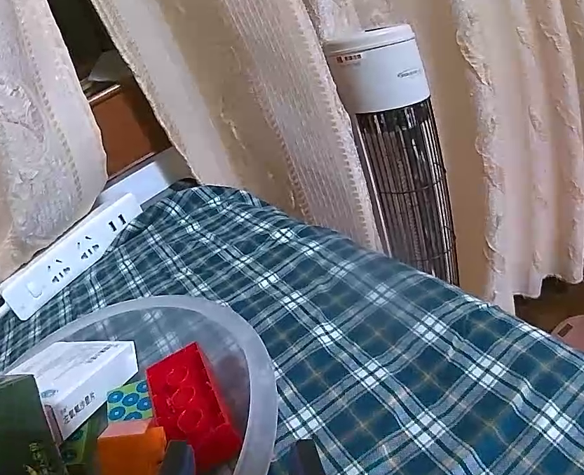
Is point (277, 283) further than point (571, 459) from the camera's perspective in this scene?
Yes

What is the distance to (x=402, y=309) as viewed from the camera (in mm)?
218

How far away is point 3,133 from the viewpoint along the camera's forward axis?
0.34 meters

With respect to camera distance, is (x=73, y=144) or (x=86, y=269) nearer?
(x=73, y=144)

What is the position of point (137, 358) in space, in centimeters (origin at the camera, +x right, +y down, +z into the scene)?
(-9.7, 7.4, 25.0)

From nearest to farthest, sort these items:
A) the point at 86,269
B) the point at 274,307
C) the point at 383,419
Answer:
the point at 383,419 < the point at 274,307 < the point at 86,269

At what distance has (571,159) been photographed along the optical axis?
90.9cm

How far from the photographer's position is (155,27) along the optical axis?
48.6 centimetres

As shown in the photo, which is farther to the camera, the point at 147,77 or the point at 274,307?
the point at 147,77

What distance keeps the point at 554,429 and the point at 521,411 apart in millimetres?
16

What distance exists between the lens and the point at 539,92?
826 millimetres

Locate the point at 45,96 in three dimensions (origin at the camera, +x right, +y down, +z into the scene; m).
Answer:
(-0.236, -0.156, 0.369)

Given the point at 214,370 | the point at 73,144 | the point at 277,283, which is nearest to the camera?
the point at 214,370

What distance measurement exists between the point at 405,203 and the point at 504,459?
0.49 metres

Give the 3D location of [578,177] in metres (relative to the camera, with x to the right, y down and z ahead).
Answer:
(0.723, -0.196, 0.924)

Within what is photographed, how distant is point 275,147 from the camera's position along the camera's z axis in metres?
0.53

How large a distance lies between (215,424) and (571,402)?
149 mm

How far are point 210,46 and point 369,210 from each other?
0.28 meters

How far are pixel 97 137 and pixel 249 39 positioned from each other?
0.645ft

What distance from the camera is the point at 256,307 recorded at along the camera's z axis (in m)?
0.26

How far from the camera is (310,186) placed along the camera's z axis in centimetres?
53.8

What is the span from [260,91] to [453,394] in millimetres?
415

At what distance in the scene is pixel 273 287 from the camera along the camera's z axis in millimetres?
278
